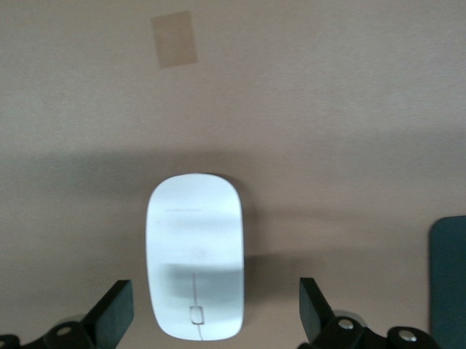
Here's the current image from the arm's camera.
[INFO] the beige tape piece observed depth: 16.5 cm
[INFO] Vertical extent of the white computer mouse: 1.8 cm
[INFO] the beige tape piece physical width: 2.2 cm
